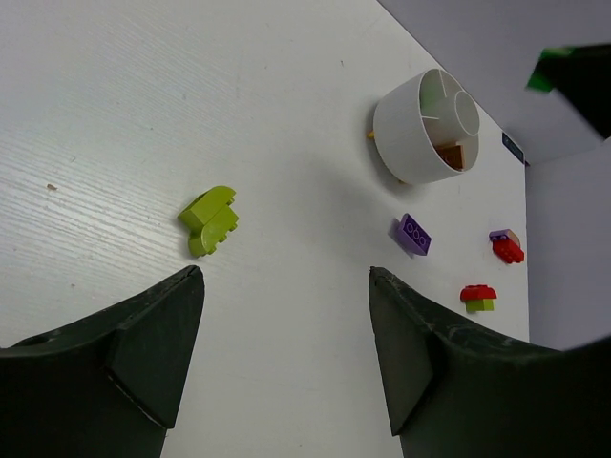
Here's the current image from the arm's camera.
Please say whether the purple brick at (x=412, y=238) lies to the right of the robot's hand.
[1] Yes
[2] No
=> 1
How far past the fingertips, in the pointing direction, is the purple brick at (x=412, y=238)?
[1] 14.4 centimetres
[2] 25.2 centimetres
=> 2
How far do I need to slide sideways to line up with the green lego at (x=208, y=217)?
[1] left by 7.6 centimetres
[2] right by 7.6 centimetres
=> 1
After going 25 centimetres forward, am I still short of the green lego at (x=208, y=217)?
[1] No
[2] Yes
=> 1
